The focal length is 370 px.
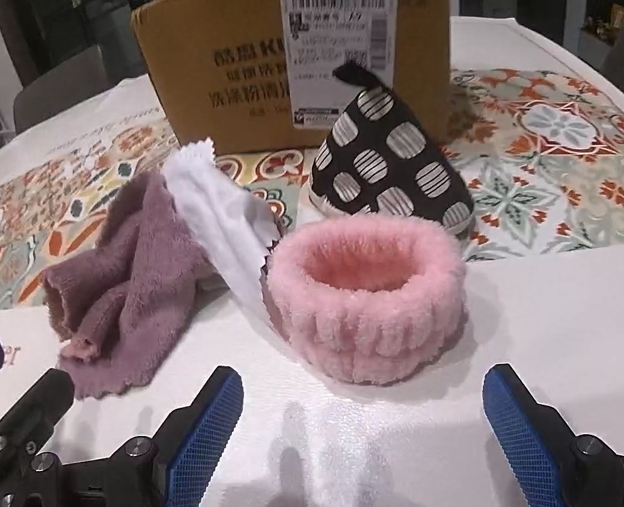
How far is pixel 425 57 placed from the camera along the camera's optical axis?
205 millimetres

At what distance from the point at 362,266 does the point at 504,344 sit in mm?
75

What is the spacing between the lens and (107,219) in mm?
214

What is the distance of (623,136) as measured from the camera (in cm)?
23.5

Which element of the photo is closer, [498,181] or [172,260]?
[172,260]

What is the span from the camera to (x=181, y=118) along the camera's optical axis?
0.282 metres

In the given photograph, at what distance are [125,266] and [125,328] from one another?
40mm

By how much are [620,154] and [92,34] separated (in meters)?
2.010

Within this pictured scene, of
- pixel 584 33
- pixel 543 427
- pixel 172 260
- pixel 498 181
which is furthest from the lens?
pixel 584 33

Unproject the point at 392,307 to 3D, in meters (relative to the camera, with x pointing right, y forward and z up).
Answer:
(0.027, 0.121, -0.018)

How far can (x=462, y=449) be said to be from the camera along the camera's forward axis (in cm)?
12.3

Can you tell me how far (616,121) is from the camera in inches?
9.90

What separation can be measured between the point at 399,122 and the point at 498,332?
0.111 metres

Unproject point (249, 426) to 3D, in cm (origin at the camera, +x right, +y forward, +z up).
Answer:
(-3.0, 15.0, -7.6)

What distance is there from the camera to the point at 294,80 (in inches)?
9.44

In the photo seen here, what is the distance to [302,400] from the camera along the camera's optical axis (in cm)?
15.3

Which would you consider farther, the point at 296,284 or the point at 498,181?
the point at 498,181

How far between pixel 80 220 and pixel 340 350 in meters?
0.300

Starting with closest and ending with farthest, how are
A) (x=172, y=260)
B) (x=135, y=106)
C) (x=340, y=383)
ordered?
(x=340, y=383) → (x=172, y=260) → (x=135, y=106)

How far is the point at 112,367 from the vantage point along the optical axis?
0.589 ft

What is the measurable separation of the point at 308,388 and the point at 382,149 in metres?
0.118

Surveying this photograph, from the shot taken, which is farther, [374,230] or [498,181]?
[498,181]

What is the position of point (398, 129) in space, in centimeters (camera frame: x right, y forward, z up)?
(4.1, 16.9, 6.1)
